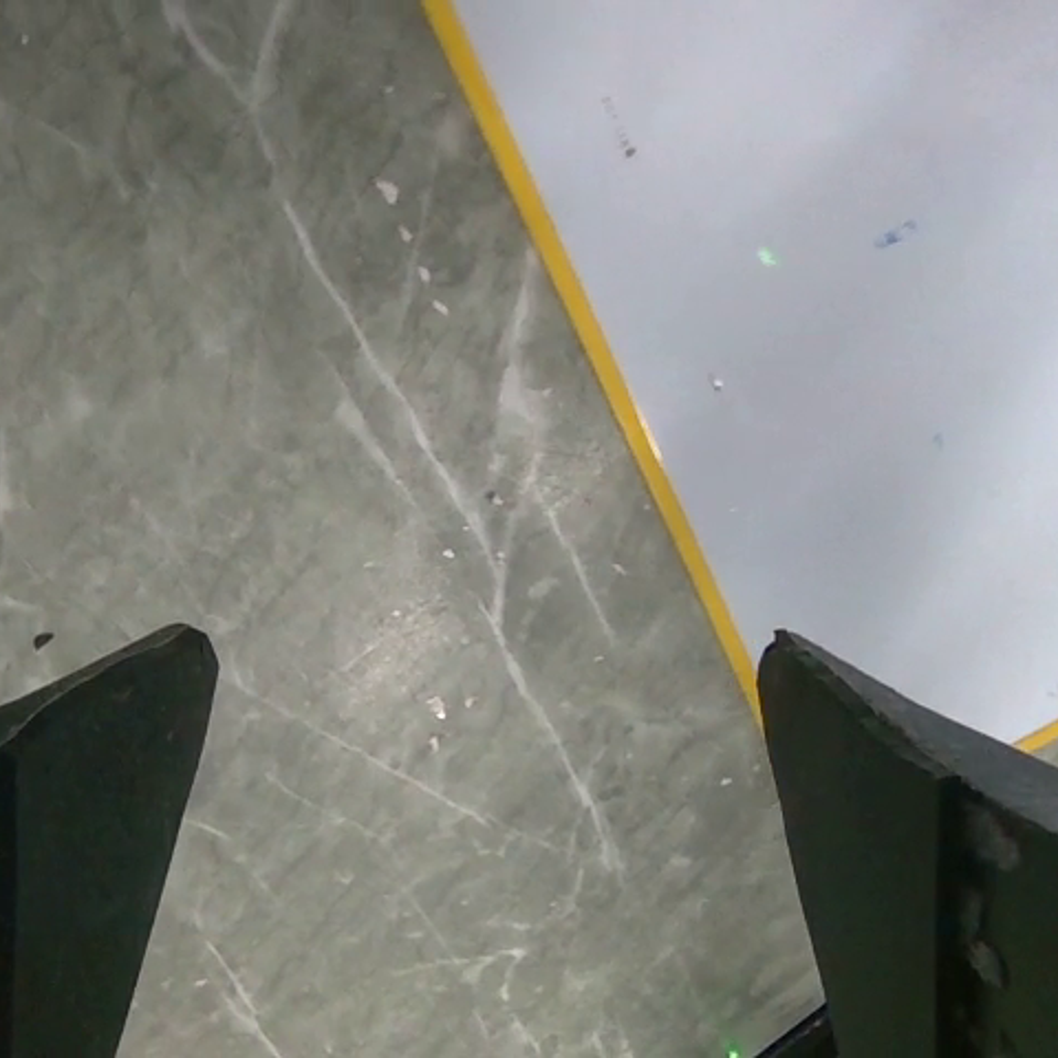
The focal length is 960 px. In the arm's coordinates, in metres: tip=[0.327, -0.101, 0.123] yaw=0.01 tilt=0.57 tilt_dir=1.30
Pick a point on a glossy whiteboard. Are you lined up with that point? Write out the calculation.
Glossy whiteboard: at (979, 241)
Where the gripper would land: (428, 459)
Error right in the picture ≈ 0.150 m
Error up in the picture ≈ 0.056 m
Picture right, in the arm's axes = (cos(yaw), sin(yaw)) = (cos(0.01), sin(0.01)) = (1.000, 0.010)
Picture up, in the arm's axes = (-sin(yaw), cos(yaw)) = (-0.010, 1.000)
Move = error right × picture right + error up × picture up = 0.150 × (1.000, 0.010) + 0.056 × (-0.010, 1.000) = (0.149, 0.058) m
Target = tip + move = (0.327, -0.101) + (0.149, 0.058) = (0.476, -0.043) m
Length of the move = √(0.149² + 0.058²) = 0.160 m
Lined up (within 0.02 m)? 0.160 ≥ 0.02, so no
